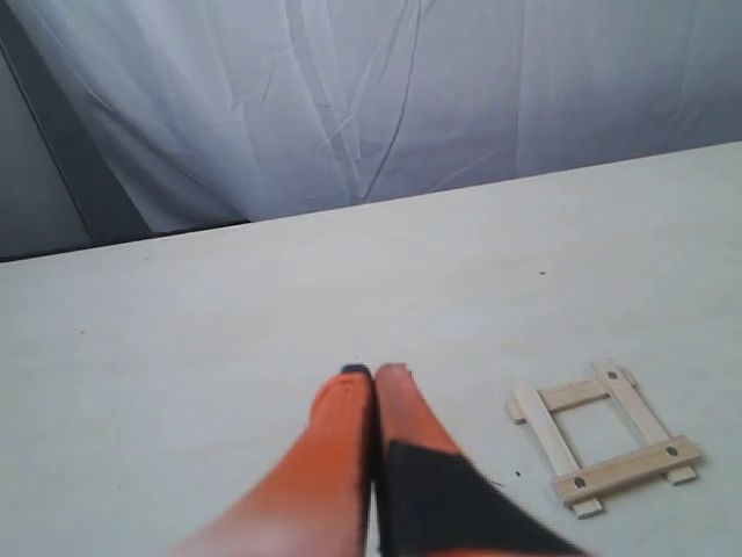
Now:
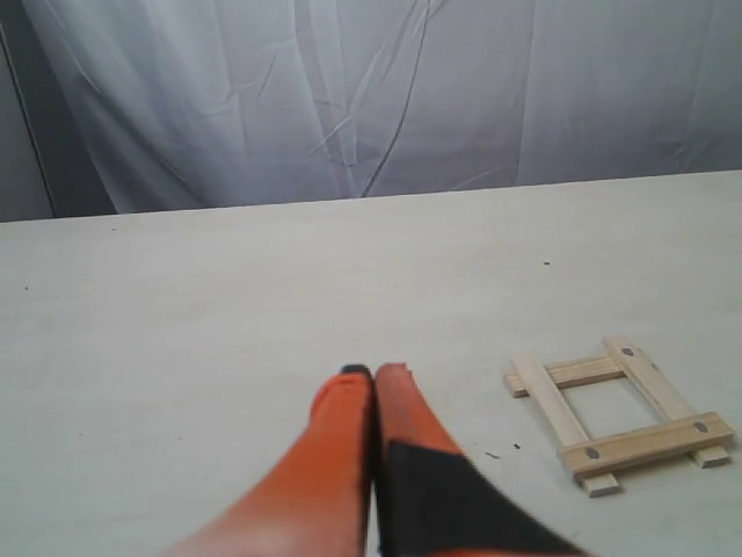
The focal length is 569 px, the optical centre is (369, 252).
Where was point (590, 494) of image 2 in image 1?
[579, 517]
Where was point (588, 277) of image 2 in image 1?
[581, 287]
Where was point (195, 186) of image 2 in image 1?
[208, 186]
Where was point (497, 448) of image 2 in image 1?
[501, 476]
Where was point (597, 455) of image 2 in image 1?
[584, 483]
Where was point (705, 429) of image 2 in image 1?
[675, 453]
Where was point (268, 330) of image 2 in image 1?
[297, 364]
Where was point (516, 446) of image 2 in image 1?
[517, 473]
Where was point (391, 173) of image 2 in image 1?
[394, 165]
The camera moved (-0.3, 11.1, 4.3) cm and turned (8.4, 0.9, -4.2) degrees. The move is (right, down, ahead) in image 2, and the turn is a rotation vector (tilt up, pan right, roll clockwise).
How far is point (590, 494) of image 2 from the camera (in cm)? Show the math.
Match in image 1: (579, 517)
Lens distortion: small
With the camera's turn undone = (579, 517) rotated by (-8.4, -0.9, 4.2) degrees = (562, 641)
Shift in y = 641 - 494 = 147 px
Pixels from centre = 641 - 252 = 389 px
Depth = (focal length × move down - pixels from centre × move ahead) / shift = (569 × 11.1 - 389 × 4.3) / 147 = (6315.9 - 1672.7) / 147 = 4643.2 / 147 = 31.6 cm
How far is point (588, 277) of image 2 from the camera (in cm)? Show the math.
Match in image 1: (581, 287)
Lens distortion: small
With the camera's turn undone = (581, 287) rotated by (-8.4, -0.9, 4.2) degrees = (569, 387)
Shift in y = 387 - 277 = 110 px
Pixels from centre = 387 - 252 = 135 px
Depth = (focal length × move down - pixels from centre × move ahead) / shift = (569 × 11.1 - 135 × 4.3) / 110 = (6315.9 - 580.5) / 110 = 5735.4 / 110 = 52.1 cm
